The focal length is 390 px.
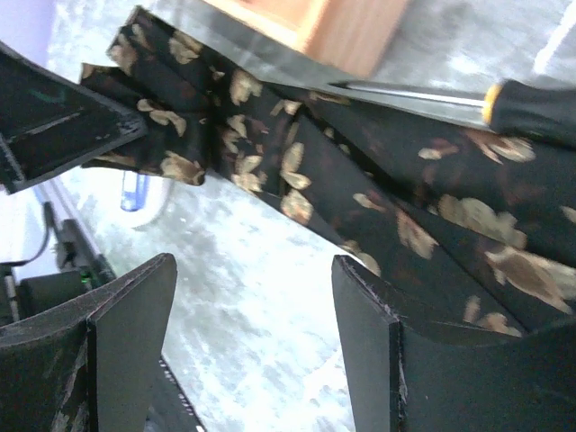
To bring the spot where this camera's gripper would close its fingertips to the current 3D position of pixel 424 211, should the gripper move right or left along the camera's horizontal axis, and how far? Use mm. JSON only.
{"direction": "right", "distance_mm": 69}

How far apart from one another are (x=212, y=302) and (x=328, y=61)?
18.2 centimetres

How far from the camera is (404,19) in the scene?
167mm

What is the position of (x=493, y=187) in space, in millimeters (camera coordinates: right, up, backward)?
(73, 10, -142)

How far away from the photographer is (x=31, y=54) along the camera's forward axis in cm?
46.7

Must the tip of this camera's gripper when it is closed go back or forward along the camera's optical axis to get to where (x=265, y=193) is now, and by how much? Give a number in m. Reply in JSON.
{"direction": "forward", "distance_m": 0.073}

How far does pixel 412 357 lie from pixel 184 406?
11.14 inches

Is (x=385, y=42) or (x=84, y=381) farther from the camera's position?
(x=385, y=42)

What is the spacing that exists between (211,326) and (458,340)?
230 mm

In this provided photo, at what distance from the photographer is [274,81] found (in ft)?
0.719

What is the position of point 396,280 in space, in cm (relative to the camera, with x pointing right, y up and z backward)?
(4.5, -2.7, -16.5)

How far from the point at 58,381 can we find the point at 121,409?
3.4 cm

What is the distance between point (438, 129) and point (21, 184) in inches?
7.68

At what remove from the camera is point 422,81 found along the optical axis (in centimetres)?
16.5

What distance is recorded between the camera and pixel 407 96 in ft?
0.555

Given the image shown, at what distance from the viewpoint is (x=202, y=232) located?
27.5cm

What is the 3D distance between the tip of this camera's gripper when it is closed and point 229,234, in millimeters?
108

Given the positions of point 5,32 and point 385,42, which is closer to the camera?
point 385,42

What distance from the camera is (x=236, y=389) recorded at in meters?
0.258

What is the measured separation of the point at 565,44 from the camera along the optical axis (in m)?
0.133

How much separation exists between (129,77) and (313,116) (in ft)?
0.366

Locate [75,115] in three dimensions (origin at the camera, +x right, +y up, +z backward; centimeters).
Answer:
(-11.6, 5.5, -20.6)

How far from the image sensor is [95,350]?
80mm

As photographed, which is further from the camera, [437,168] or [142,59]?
[142,59]

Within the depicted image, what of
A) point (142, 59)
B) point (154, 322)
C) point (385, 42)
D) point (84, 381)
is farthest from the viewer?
point (142, 59)

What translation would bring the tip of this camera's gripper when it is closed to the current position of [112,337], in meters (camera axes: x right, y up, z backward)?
(-0.027, -0.010, 0.060)

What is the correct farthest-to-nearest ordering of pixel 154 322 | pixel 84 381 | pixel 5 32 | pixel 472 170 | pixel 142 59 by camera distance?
pixel 5 32 > pixel 142 59 > pixel 472 170 > pixel 154 322 > pixel 84 381
